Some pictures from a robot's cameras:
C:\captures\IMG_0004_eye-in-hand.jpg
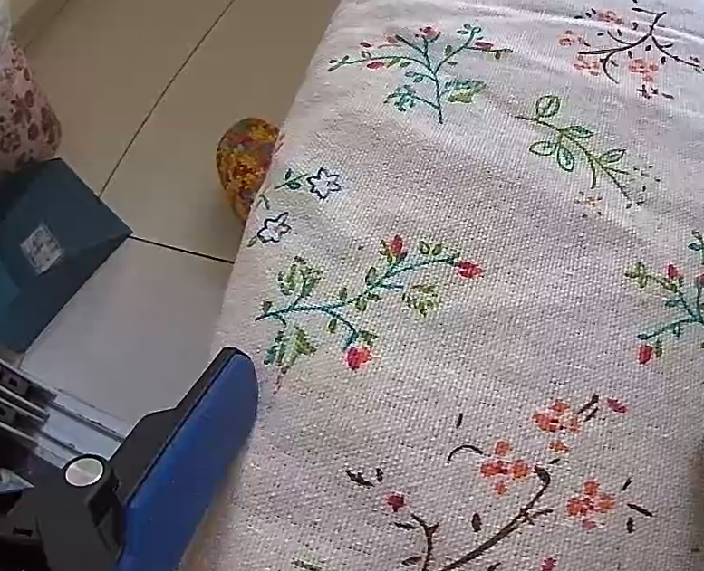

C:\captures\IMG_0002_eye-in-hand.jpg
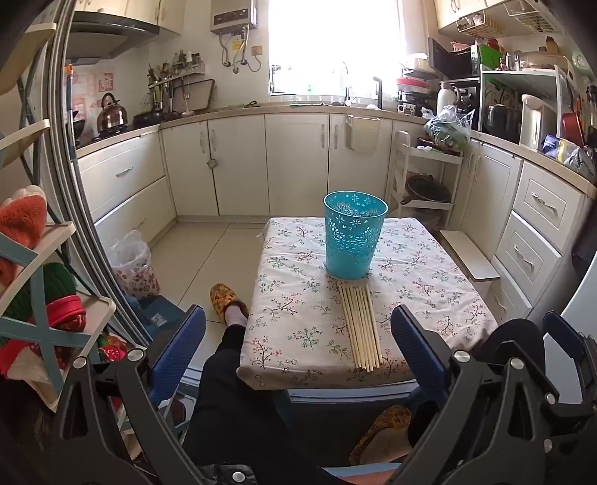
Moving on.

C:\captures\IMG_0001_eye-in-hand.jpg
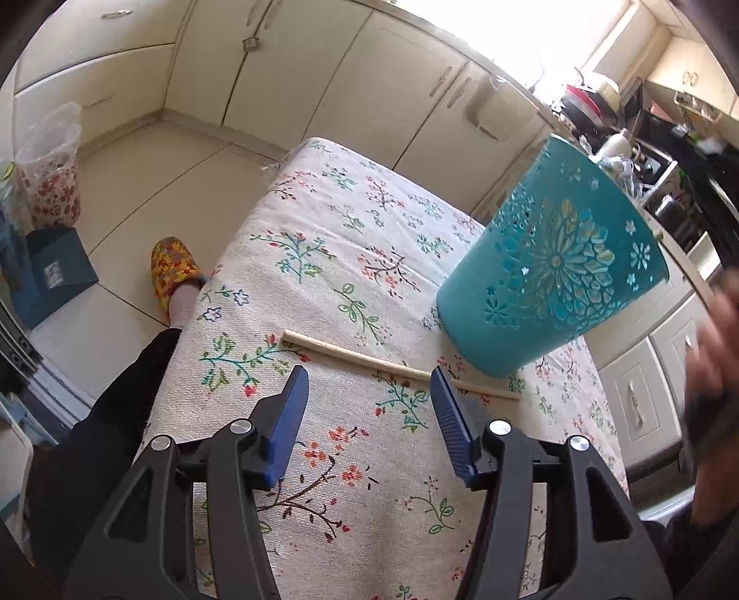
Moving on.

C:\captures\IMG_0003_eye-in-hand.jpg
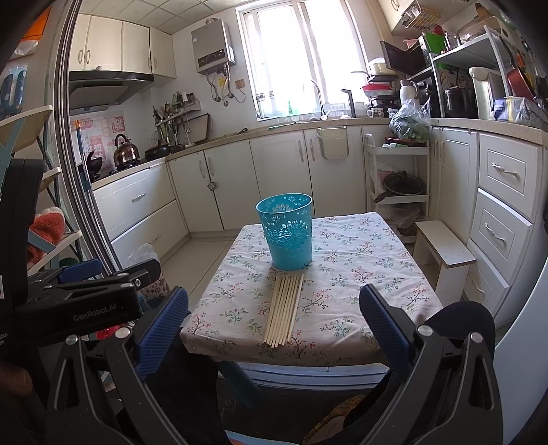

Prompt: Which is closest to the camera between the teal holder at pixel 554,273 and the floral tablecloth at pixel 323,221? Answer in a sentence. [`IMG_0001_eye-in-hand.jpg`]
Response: Pretty sure it's the teal holder.

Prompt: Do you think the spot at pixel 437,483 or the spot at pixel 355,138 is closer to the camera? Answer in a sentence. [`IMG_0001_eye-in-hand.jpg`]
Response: That would be the spot at pixel 437,483.

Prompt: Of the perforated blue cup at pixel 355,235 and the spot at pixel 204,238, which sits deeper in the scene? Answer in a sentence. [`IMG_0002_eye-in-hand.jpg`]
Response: The spot at pixel 204,238 is further.

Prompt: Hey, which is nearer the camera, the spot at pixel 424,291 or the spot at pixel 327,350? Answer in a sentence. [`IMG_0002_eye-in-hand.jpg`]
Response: The spot at pixel 327,350 is closer.

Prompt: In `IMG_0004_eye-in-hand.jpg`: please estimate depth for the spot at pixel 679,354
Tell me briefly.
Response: 115 mm, roughly.

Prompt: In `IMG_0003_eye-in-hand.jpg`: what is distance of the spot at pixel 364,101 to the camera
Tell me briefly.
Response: Around 1478 mm.

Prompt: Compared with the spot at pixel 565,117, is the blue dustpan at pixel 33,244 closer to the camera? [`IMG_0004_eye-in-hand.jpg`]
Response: no

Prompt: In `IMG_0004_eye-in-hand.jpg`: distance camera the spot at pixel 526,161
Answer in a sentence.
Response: That's 145 mm.

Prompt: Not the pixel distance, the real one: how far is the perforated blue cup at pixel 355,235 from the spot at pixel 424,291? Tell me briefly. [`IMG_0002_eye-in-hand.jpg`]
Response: Looks like 207 mm.

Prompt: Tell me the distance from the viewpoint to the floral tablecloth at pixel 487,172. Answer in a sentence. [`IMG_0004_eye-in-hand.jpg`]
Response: It's roughly 145 mm from the lens.

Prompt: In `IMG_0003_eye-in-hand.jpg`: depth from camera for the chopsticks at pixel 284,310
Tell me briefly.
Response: Around 384 mm.

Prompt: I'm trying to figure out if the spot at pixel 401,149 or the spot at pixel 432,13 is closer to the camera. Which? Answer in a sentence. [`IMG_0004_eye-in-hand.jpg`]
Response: It looks like the spot at pixel 401,149 is nearer.

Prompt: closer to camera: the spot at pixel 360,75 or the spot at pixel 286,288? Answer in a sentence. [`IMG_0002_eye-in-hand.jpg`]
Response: The spot at pixel 286,288 is the nearer one.

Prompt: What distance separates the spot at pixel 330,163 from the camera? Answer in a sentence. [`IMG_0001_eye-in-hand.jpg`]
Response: It's about 278 mm away.

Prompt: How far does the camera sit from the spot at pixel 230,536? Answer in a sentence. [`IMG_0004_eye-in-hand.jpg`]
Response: I'd estimate 110 mm.

